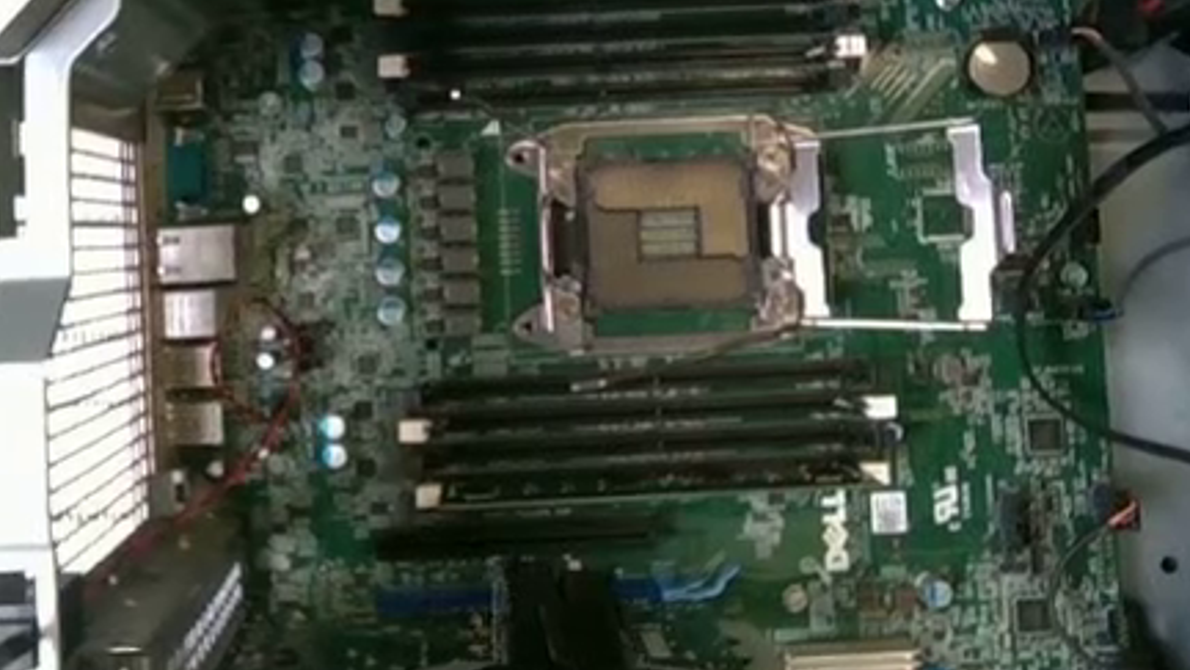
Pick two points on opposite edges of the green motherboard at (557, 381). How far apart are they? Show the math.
Actual size ≈ 26.4 cm
Endpoints: (221, 392), (1017, 366)
Size in the image = √((1017 − 221)² + (392 − 366)²) = 796 px
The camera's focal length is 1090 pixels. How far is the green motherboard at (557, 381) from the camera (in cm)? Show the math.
Depth = focal length × actual size / size in the image = 1090 × 26.4 / 796 = 36.2 cm
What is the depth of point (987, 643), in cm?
35.6
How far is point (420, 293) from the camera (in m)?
0.359
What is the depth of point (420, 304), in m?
0.360
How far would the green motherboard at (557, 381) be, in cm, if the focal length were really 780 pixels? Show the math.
Depth = focal length × actual size / size in the image = 780 × 26.4 / 796 = 25.9 cm
